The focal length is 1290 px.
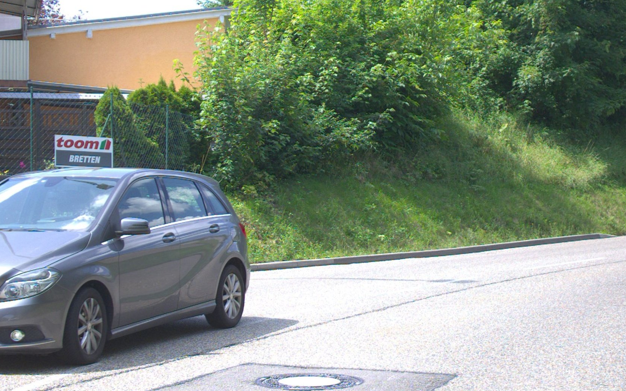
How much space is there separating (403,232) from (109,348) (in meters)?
15.5

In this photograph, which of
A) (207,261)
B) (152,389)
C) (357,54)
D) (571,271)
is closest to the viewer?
(152,389)

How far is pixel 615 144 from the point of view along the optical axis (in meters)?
37.4

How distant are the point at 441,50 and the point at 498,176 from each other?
3305 mm

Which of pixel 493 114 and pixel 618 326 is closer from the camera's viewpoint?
pixel 618 326

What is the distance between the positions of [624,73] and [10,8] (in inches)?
703

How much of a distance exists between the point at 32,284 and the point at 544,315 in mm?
5931

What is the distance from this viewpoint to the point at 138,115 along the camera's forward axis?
22.0 metres

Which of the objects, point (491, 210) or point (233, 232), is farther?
point (491, 210)

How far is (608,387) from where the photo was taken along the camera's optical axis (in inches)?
354

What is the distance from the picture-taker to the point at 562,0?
33668mm

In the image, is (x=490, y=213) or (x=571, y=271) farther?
(x=490, y=213)

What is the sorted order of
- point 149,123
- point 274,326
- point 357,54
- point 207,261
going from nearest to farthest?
1. point 207,261
2. point 274,326
3. point 149,123
4. point 357,54

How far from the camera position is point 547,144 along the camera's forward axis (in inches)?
1369

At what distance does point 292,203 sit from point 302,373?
1415cm

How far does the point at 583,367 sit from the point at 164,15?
2561cm

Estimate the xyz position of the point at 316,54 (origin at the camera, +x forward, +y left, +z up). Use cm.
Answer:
(2736, -6, 297)

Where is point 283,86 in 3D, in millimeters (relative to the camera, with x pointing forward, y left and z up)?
(25116, 576, 2102)

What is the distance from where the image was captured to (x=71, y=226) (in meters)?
10.8

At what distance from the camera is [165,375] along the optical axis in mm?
9616

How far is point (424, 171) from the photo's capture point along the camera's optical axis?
28.4 metres

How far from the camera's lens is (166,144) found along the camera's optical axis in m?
22.3

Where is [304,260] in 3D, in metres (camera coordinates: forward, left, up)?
(20.84, 0.14, -1.04)
